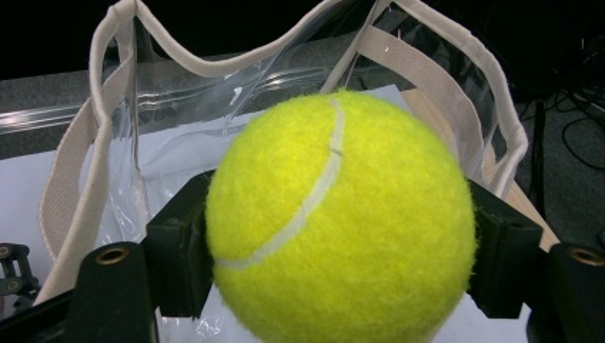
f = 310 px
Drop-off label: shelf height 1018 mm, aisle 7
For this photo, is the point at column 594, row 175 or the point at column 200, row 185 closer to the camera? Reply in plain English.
That's the point at column 200, row 185.
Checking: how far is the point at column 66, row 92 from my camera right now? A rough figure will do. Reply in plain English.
The depth is 122 cm.
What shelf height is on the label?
1018 mm
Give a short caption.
Tennis ball above a clear bag
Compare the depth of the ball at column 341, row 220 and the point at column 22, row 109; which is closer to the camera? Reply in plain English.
The ball at column 341, row 220 is closest.
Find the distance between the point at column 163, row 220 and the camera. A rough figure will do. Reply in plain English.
Estimated at 7 cm.
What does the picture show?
A black gripper holds a yellow-green tennis ball in front of a clear plastic bag with beige fabric trim and straps.
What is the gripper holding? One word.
Ball
